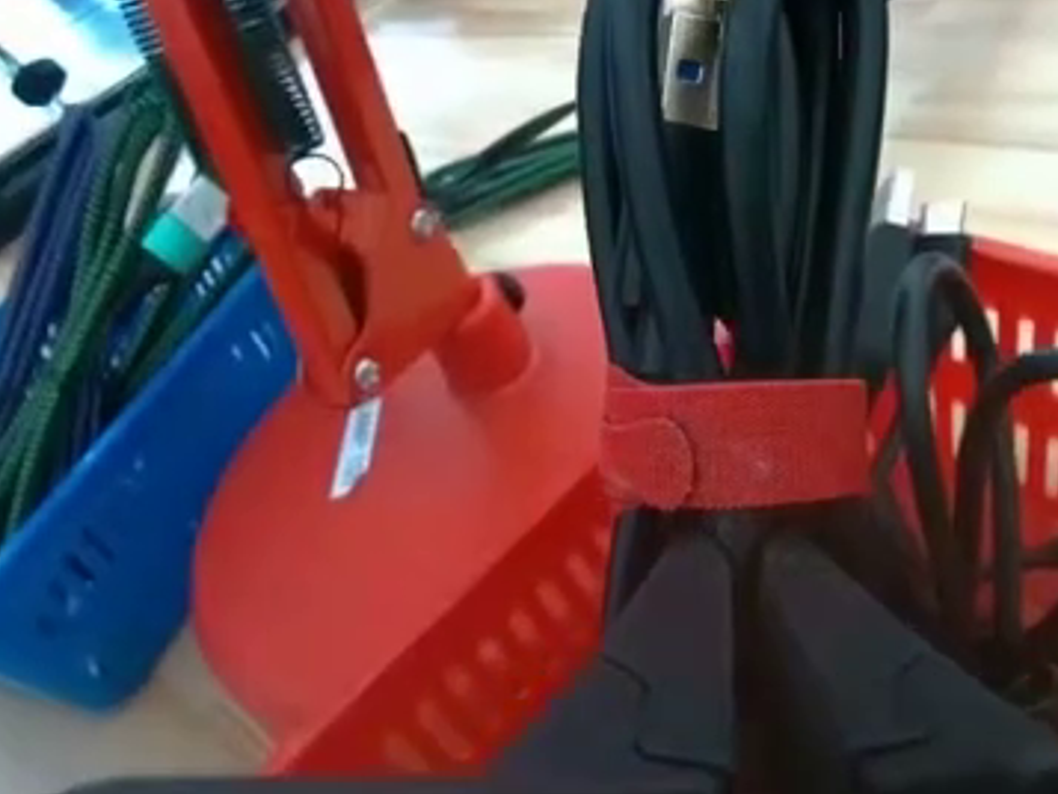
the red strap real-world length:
3.0 cm
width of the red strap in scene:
1.3 cm
